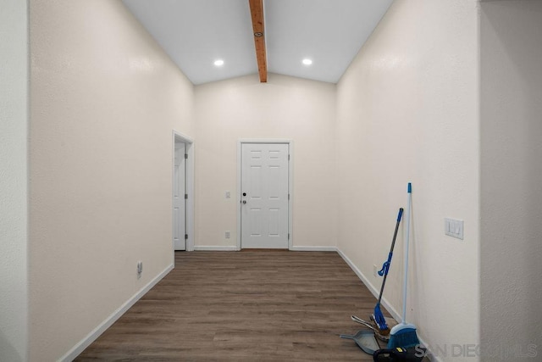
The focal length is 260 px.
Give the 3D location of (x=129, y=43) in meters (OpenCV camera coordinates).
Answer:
(-1.39, -1.35, 2.59)

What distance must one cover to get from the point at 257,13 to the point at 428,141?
6.39ft

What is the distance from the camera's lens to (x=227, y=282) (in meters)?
3.19

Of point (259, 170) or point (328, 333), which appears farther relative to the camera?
point (259, 170)

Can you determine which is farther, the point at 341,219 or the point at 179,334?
the point at 341,219

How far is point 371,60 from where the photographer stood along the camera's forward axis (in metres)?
3.03

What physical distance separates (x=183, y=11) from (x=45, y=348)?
2998mm

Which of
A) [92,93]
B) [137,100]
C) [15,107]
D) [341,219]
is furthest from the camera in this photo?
[341,219]

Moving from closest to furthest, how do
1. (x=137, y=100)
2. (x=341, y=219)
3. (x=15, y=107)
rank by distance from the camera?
(x=15, y=107) < (x=137, y=100) < (x=341, y=219)

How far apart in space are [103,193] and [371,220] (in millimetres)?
2684

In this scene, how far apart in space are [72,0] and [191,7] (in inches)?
43.3

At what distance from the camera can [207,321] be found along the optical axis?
2.31 meters

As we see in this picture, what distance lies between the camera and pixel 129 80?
8.48ft

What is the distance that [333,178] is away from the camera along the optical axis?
15.2 ft

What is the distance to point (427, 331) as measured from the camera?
187 cm

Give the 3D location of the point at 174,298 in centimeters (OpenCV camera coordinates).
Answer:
(-101, 124, 277)

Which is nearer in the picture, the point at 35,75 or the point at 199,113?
the point at 35,75

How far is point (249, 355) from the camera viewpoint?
1.86 meters

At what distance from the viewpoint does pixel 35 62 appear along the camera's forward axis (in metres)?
1.55

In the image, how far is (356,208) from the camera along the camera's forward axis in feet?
11.7

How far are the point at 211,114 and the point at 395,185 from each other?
3384mm

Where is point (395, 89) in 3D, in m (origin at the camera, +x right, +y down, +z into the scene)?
(1.14, -0.83, 2.40)

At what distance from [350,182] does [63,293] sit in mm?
3356
